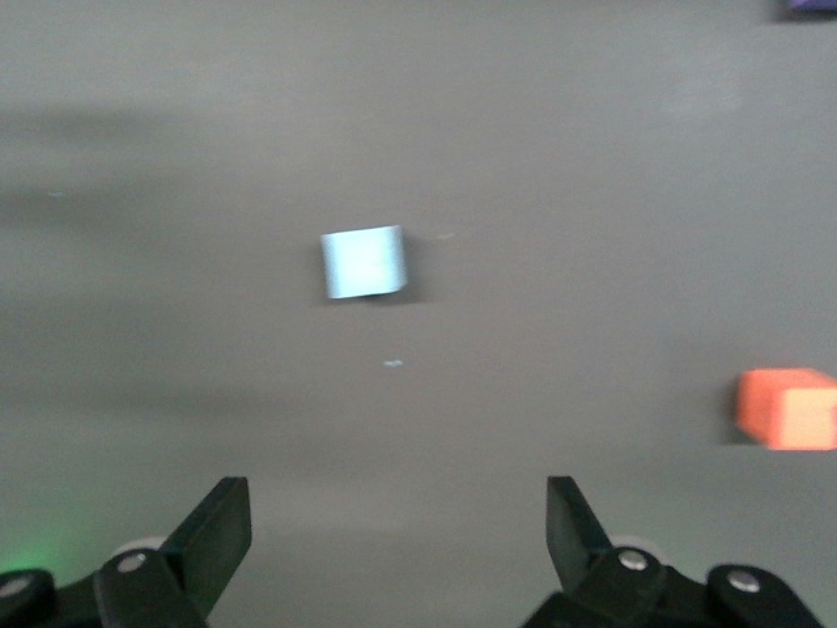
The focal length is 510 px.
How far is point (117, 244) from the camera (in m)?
0.547
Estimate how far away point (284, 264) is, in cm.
54.2
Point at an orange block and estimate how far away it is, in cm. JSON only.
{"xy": [786, 404], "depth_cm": 47.7}
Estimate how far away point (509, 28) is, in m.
0.485
